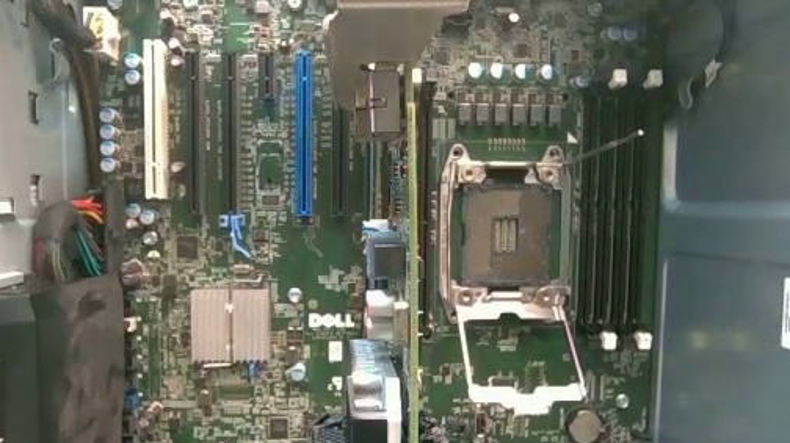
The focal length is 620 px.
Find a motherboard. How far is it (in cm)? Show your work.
Location: (267, 215)
Edges: (128, 232), (654, 216)
Span in pixels = √((654 − 128)² + (232 − 216)²) = 526 px
Real span ≈ 30.3 cm
Depth = focal length × real span / span in pixels = 620 × 30.3 / 526 = 35.7 cm
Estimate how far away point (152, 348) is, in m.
0.356
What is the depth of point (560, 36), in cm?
35.0
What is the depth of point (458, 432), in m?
0.358
